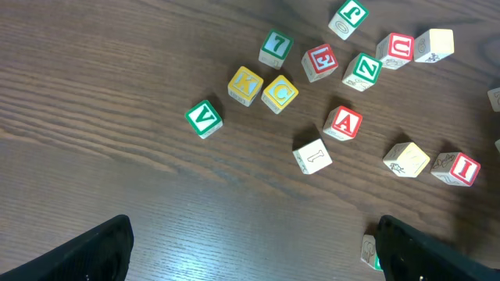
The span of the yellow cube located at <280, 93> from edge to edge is 4 cm.
